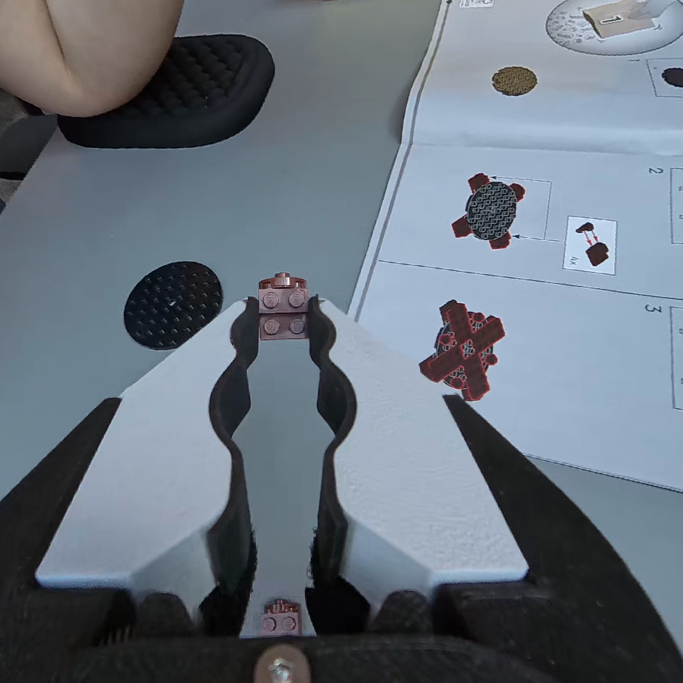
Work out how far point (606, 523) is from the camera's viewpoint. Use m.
Maybe 0.205 m.

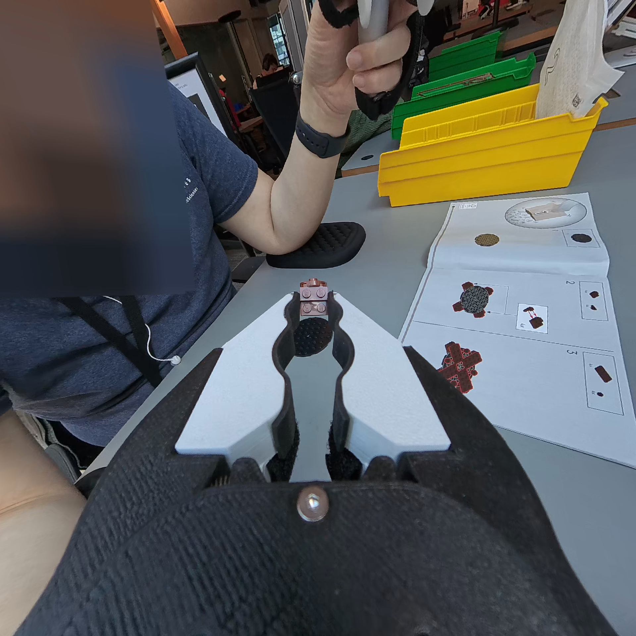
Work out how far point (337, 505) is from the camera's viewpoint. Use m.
Maybe 0.050 m.

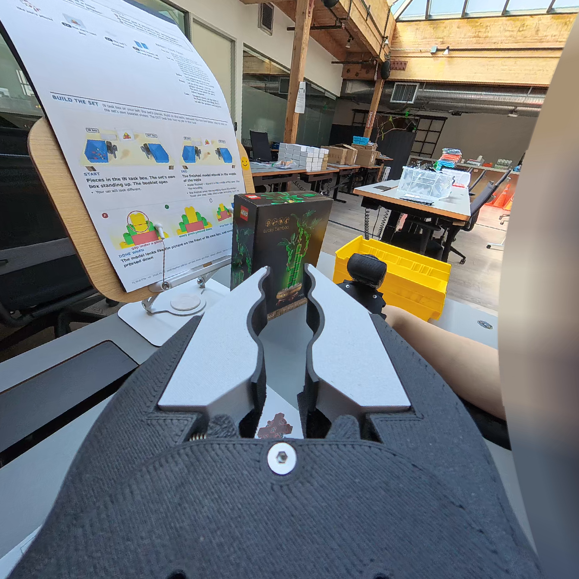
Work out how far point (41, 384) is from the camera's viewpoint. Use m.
Maybe 0.357 m.

